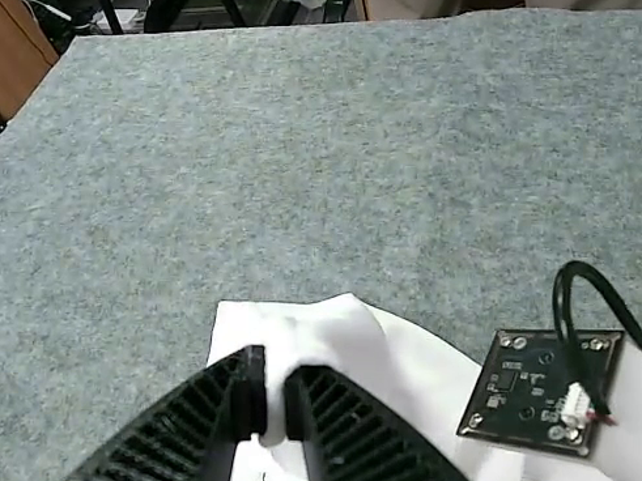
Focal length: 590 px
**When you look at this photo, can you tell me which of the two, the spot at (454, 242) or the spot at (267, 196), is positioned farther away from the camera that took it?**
The spot at (267, 196).

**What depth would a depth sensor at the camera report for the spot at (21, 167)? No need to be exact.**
575 mm.

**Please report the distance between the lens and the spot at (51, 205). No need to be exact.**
524 mm.

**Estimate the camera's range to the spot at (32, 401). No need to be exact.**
398 mm.

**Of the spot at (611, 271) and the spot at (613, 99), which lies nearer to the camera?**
The spot at (611, 271).

